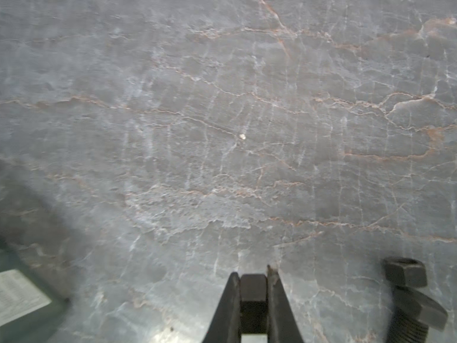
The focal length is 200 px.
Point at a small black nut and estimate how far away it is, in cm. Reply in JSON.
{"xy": [404, 270], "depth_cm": 11.7}
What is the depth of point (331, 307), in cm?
13.3
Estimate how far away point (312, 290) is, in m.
0.136
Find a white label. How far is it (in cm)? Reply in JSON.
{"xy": [14, 294], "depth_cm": 12.1}
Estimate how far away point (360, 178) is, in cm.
14.6
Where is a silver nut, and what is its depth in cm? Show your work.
Pixel: (416, 304)
Opposite edges: (414, 319), (426, 295)
Span in pixels = √((426 − 414)² + (319 − 295)²) = 27 px
Real span ≈ 1.6 cm
Depth = focal length × real span / span in pixels = 200 × 1.6 / 27 = 11.9 cm
